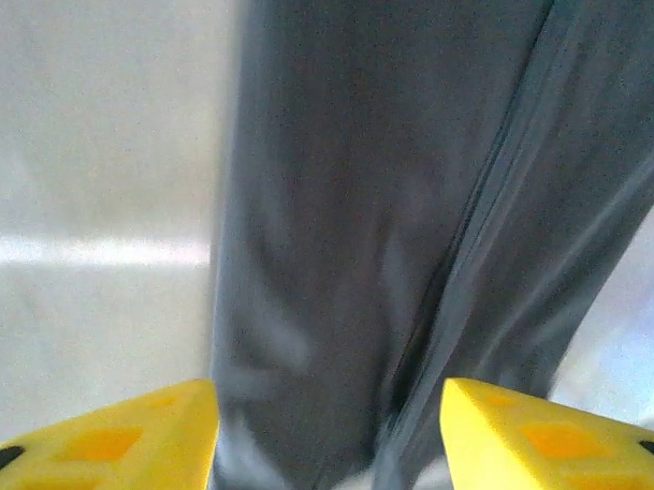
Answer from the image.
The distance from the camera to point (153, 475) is 6 cm.
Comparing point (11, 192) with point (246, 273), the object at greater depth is point (246, 273).
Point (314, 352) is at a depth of 17 cm.
